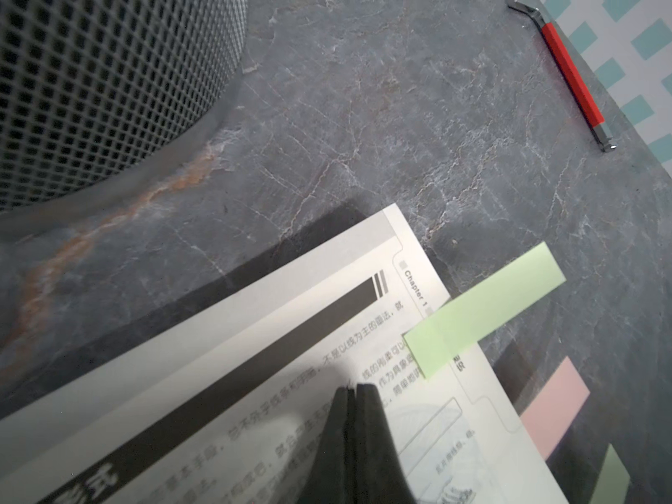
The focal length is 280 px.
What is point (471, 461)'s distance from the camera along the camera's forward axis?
110mm

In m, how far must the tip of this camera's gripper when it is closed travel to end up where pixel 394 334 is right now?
0.031

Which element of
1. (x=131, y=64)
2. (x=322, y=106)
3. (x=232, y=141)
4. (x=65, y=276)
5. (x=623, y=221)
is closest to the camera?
(x=131, y=64)

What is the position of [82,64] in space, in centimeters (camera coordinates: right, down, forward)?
(-5.8, -4.1, 6.7)

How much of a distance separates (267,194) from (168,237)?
4.3 cm

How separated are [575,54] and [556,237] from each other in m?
0.281

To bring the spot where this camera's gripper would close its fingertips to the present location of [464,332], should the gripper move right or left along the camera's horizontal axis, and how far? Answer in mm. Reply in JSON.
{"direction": "right", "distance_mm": 50}

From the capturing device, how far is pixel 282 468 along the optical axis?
0.092 meters

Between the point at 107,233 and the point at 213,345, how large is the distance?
55 mm

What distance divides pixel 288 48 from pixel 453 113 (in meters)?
0.119

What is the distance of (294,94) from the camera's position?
0.508 ft

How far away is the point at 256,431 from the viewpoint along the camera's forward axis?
9.2 centimetres

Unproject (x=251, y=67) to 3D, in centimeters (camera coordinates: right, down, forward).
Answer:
(-4.5, -9.2, 15.1)

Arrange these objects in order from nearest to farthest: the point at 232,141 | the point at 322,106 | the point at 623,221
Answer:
the point at 232,141
the point at 322,106
the point at 623,221

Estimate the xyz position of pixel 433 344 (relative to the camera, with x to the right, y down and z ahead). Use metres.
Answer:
(0.041, 0.036, 0.116)

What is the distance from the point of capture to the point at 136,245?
10.7 centimetres

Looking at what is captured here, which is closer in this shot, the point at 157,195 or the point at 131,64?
the point at 131,64

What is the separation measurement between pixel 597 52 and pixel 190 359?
0.557 meters

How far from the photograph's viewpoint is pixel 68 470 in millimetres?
79

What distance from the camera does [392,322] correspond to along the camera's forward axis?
11.4 centimetres

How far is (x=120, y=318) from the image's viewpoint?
0.099 metres

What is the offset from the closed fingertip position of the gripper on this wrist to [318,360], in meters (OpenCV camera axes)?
(-0.011, -0.012, 0.006)

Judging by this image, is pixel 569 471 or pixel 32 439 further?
pixel 569 471

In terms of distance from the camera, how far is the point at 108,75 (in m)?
0.075

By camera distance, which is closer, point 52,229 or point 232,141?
point 52,229

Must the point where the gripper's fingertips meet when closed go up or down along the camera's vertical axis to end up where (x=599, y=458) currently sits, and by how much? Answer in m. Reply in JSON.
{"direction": "down", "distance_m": 0.056}
